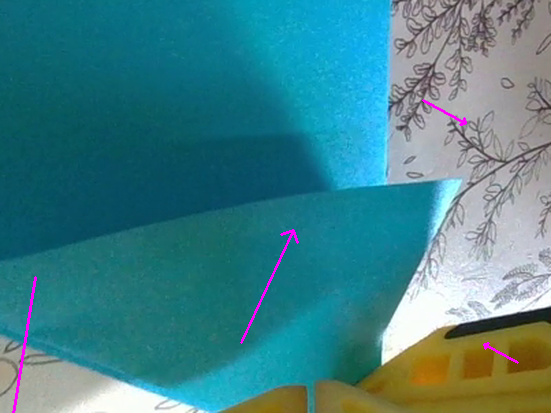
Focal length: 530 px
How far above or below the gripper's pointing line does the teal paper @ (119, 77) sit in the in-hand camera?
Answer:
In the gripper frame, the vertical correction needed to align with the teal paper @ (119, 77) is 0.055 m up.
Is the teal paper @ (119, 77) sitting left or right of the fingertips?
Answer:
Relative to the gripper, the teal paper @ (119, 77) is on the left.
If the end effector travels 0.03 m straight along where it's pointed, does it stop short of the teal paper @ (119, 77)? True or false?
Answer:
False
